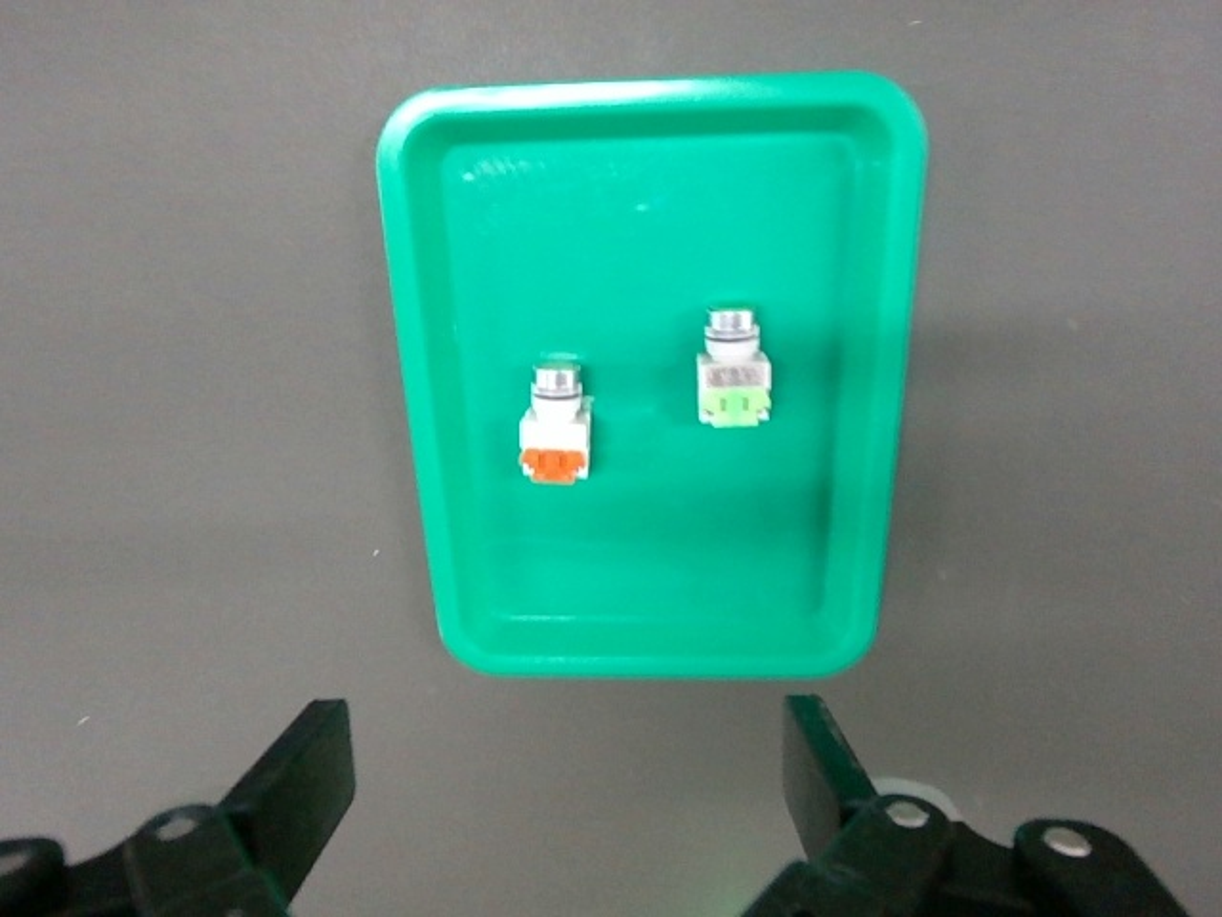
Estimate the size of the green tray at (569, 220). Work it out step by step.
Real span ≈ 33.1 cm
Edge pixels: (652, 81), (652, 675)
Apparent span = 675 − 81 = 594 px
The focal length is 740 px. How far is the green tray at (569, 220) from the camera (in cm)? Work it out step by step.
Distance = focal length × real span ÷ apparent span = 740 × 33.1 ÷ 594 = 41.2 cm
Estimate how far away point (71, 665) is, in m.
0.515
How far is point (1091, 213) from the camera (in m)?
0.376
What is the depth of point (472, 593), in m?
0.459
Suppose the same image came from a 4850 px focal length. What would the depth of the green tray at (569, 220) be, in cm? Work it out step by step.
Distance = focal length × real span ÷ apparent span = 4850 × 33.1 ÷ 594 = 270.3 cm
